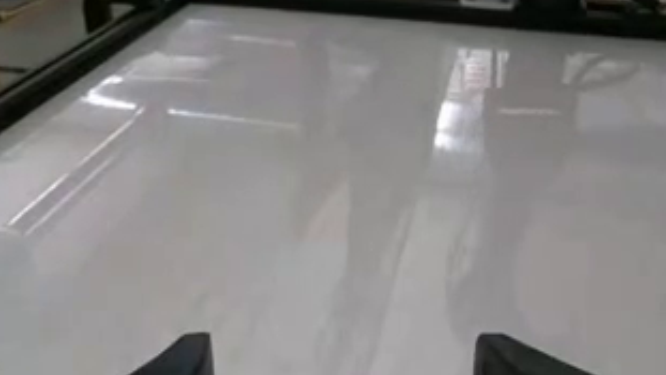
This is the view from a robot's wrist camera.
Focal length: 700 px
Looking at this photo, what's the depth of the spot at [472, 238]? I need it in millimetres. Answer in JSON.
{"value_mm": 382}
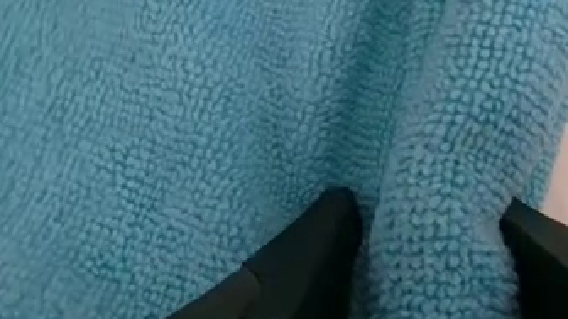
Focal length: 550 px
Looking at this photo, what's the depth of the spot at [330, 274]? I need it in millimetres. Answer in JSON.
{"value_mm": 83}
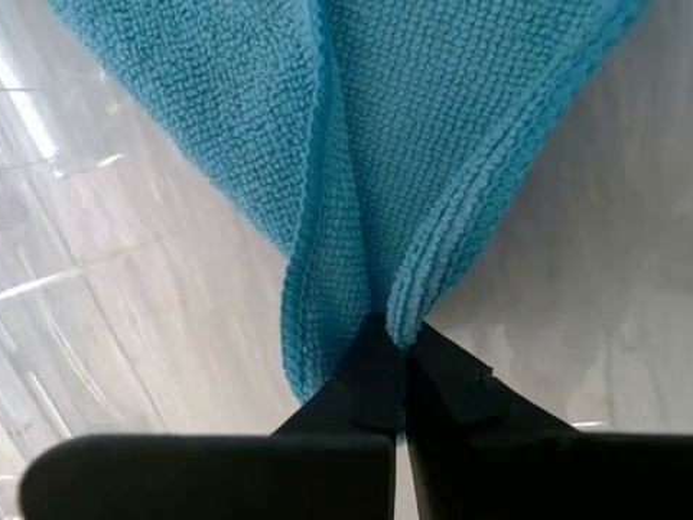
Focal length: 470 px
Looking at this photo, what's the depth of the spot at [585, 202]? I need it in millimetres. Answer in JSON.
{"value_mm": 91}
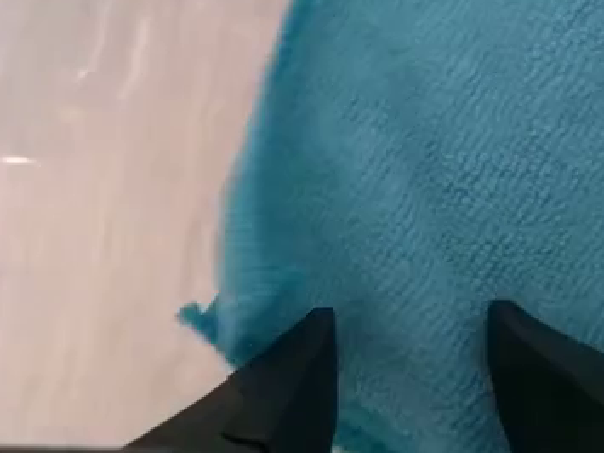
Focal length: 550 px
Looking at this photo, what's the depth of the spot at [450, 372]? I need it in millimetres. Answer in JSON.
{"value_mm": 106}
